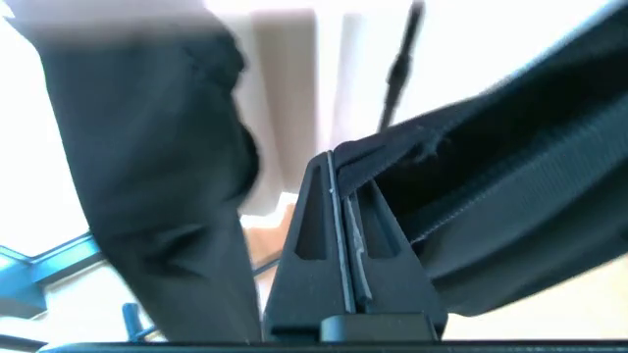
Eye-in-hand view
Tell me the distance from the viewpoint to the spot at x=594, y=292. Roughly is fine.
That's 114 cm.
Please tell me the depth of the spot at x=89, y=318 as seen from the camera. Roughly is fine.
It's roughly 108 cm from the lens.
Estimate depth: the spot at x=95, y=277. Roughly is fine.
I'd say 116 cm.
How far apart, point to point, are the spot at x=594, y=292 and the spot at x=59, y=320? Roughly is fine.
It comes to 191 cm.
What's the camera's distance to the spot at x=117, y=325? Roughly is fine.
107 cm or so.
Give me the depth of the spot at x=59, y=320. Roughly is fine.
108 cm, roughly.
